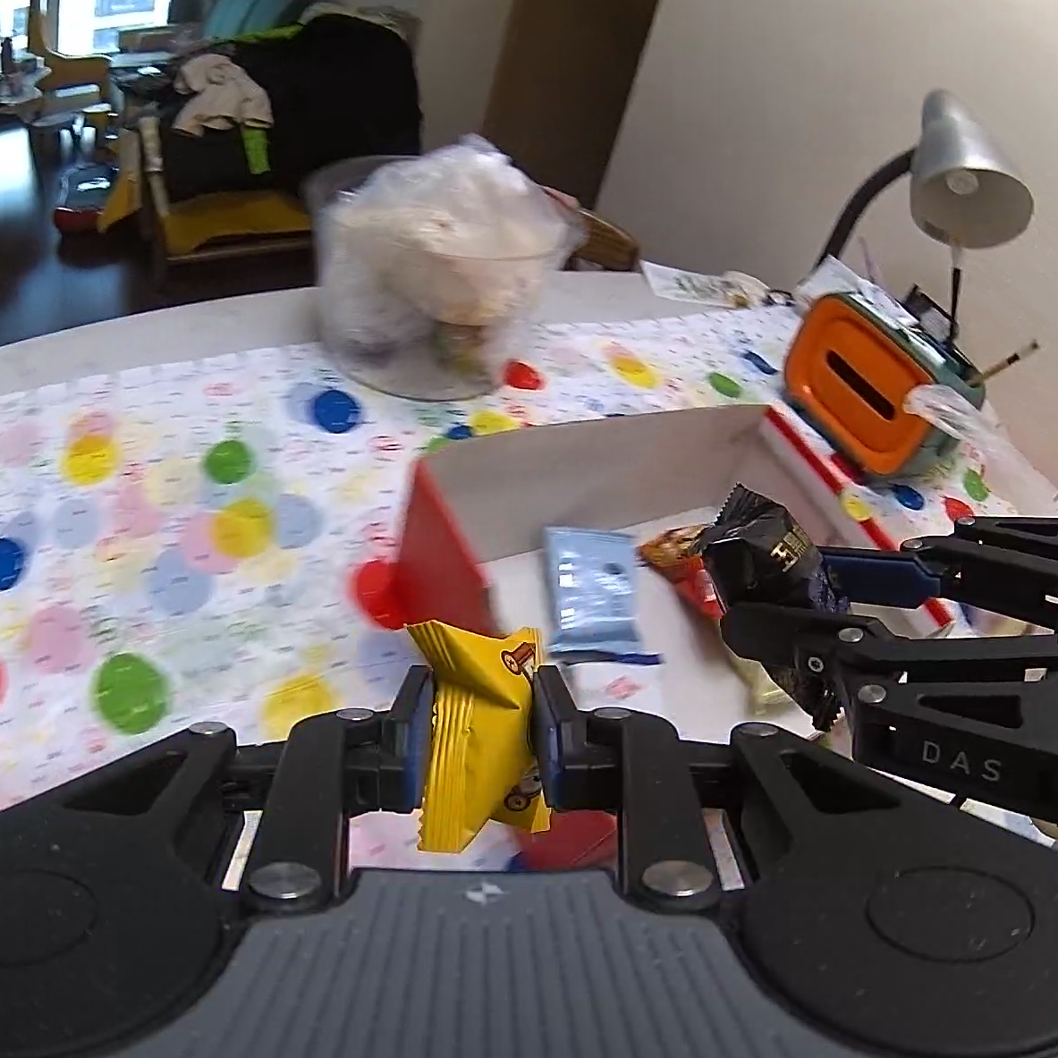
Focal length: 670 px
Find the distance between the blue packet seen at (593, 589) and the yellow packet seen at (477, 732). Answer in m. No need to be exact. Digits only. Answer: 0.29
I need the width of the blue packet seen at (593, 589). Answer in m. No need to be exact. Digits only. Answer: 0.06
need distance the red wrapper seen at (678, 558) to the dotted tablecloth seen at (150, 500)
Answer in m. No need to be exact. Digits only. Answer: 0.37
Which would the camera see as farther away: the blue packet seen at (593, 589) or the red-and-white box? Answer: blue packet
